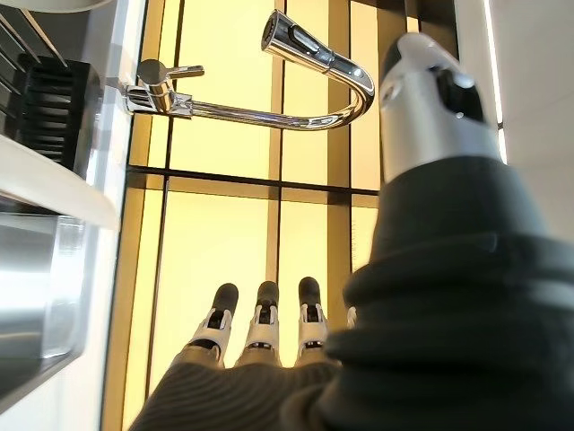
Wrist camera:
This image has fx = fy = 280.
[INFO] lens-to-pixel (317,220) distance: 24.2in
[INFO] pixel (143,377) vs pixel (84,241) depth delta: 4.7in
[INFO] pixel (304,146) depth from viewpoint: 24.9in
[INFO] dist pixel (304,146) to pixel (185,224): 12.4in
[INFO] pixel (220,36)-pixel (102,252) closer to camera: Pixel (102,252)
